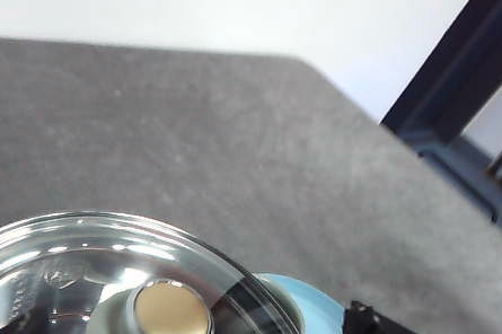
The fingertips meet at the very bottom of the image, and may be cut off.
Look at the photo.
**Question:** how much further forward from the jaw tips to the lid near [88, 266]
Reply in plain English.
**Answer:** About 196 mm along the axis.

**Question:** left or right of the gripper, the lid near [88, 266]? Reply in plain English.
**Answer:** I'm going with left.

